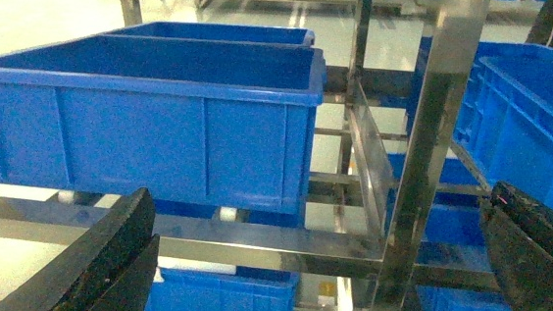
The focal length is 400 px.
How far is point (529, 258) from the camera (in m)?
0.080
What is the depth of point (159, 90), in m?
0.464
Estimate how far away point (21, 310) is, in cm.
6.6
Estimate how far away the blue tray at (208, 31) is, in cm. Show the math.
Real span ~ 47.0 cm
Edge pixels: (128, 27), (314, 37)
Apparent span = sqrt((314 - 128)**2 + (37 - 27)**2) = 186 px
Distance = focal length * real span / apparent span = 400 * 47.0 / 186 = 101.1 cm
